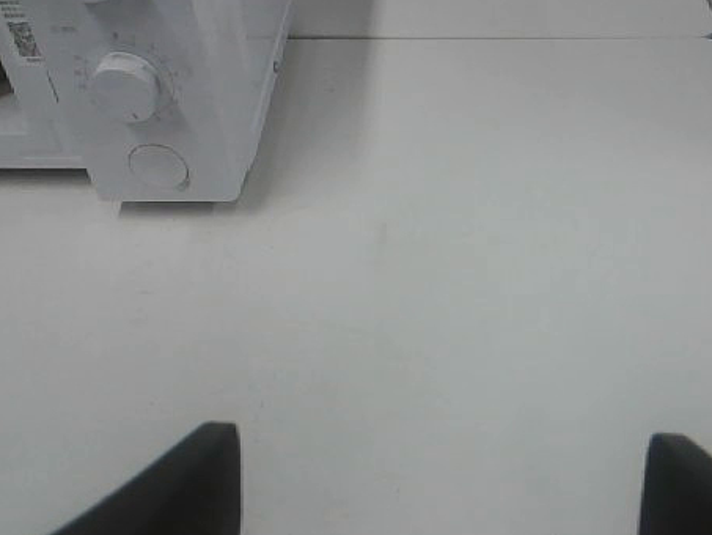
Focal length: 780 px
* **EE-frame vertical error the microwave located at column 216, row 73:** Up: 19 millimetres
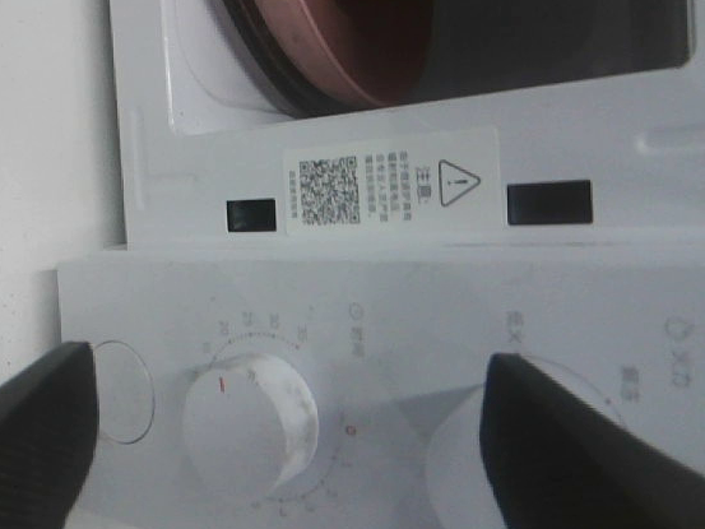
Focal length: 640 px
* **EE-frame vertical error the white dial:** Down: 42 millimetres
